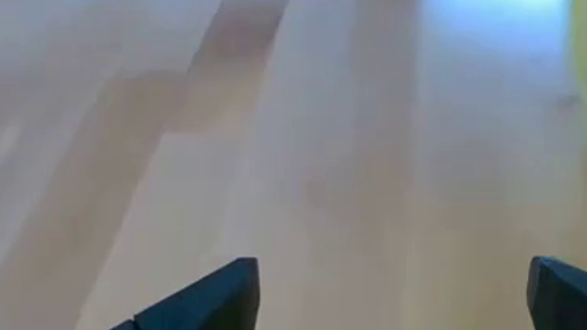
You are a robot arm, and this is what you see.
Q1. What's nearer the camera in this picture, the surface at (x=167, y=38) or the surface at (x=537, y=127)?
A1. surface at (x=537, y=127)

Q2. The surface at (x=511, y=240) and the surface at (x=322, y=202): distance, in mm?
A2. 94

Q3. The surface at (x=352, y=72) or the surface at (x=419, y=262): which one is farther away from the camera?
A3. surface at (x=352, y=72)

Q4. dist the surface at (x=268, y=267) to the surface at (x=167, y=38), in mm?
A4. 190

